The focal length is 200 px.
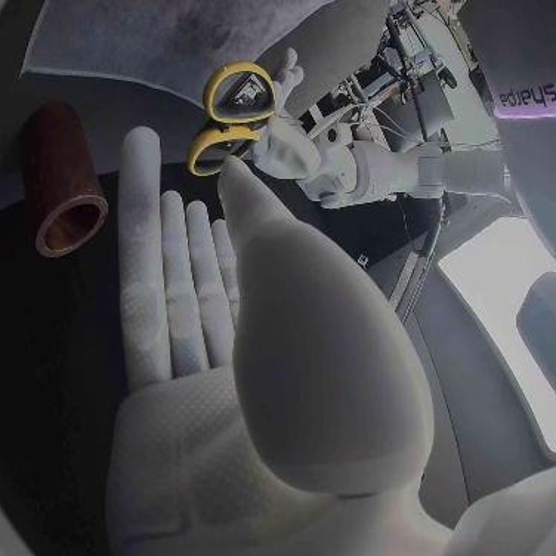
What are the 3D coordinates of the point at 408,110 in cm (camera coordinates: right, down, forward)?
(90.8, -91.1, 99.4)

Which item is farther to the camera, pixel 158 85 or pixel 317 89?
pixel 317 89

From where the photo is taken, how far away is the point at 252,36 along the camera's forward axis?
216mm

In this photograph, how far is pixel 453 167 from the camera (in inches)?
14.16

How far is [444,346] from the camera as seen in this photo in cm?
119.6

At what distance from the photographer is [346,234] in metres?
2.627

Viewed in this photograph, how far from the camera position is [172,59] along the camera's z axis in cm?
17.3

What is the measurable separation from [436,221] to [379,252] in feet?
6.849

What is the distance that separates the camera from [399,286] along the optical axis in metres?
0.697

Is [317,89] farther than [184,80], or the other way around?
[317,89]

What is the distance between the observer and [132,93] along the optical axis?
0.175m

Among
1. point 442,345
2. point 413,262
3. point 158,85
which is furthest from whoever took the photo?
point 442,345

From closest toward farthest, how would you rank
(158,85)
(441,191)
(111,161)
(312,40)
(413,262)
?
(158,85) → (111,161) → (312,40) → (441,191) → (413,262)

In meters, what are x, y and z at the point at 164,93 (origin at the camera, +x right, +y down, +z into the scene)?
(-0.172, -0.217, 0.218)

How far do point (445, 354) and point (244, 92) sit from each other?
1.746m

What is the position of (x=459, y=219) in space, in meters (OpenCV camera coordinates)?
(2.300, -0.548, 1.853)

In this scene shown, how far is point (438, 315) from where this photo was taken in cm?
139.9

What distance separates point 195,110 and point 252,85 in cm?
12.3

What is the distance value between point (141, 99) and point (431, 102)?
5.221ft

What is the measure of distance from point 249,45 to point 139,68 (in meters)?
0.177

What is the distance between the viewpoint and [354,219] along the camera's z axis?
2.543 metres

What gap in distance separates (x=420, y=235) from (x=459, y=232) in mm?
632

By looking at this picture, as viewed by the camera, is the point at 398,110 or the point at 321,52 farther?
the point at 398,110
